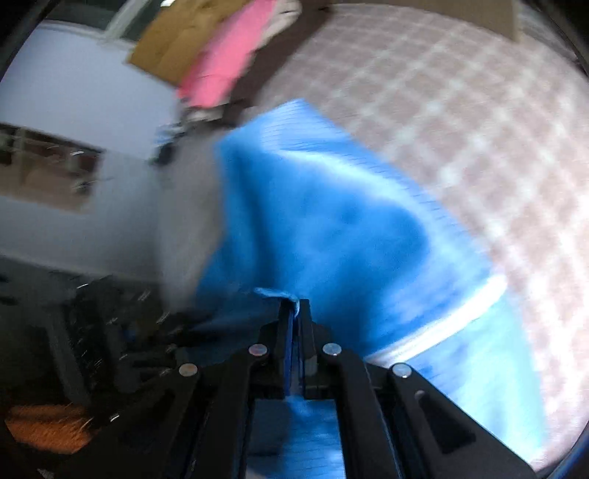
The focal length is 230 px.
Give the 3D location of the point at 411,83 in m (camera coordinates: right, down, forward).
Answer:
(0.096, -0.133, 0.132)

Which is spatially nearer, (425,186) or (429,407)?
(429,407)

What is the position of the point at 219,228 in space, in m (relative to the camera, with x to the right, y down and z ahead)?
(-0.090, -0.021, 0.264)

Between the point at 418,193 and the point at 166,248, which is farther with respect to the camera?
the point at 166,248

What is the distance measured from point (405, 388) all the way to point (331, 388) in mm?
23

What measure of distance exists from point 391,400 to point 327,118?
0.209 meters

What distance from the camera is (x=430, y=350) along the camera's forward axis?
0.094m

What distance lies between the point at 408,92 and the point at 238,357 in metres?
0.205

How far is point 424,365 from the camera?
0.093 m

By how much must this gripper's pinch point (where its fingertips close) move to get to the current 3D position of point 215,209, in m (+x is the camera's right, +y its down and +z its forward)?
(-0.102, -0.083, 0.148)

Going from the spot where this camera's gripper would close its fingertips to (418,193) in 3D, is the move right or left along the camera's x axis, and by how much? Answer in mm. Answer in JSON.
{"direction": "right", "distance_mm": 74}

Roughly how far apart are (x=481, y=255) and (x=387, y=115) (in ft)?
0.399

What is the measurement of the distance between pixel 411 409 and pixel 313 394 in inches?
1.23

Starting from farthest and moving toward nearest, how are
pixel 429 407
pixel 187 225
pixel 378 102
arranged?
pixel 187 225, pixel 378 102, pixel 429 407

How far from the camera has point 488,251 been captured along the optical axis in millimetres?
90

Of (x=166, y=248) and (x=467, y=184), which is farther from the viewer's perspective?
(x=166, y=248)

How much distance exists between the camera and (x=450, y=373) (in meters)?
0.087

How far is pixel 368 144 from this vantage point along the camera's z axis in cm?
15.2

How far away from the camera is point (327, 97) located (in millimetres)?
186

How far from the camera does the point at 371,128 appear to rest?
0.152m

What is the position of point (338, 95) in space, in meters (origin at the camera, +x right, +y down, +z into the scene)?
(0.042, -0.142, 0.178)

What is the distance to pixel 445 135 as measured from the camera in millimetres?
114

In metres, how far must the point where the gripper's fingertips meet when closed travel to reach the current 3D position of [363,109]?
0.163

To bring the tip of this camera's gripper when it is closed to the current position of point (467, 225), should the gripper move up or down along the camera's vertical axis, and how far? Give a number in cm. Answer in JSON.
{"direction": "up", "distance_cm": 4.8}

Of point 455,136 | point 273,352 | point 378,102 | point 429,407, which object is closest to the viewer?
point 429,407

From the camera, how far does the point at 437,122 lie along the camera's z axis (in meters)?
0.117

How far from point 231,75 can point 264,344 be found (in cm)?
37.0
